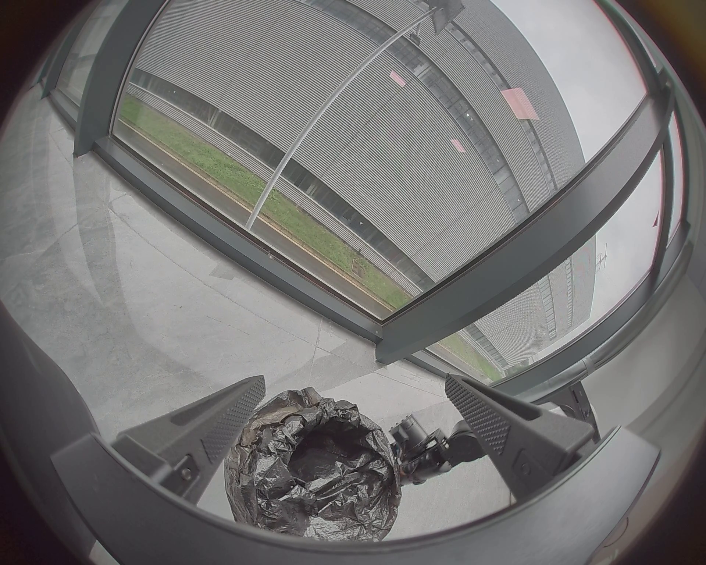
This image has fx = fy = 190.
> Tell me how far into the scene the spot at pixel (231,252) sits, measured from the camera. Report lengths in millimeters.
502mm.
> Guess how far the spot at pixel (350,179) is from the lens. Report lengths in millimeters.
458mm.
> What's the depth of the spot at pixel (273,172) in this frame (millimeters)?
447mm.
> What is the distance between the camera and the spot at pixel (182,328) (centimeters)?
32.8cm.
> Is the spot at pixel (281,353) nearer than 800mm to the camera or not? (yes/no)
Yes.
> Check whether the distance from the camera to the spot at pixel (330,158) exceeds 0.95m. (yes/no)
No.
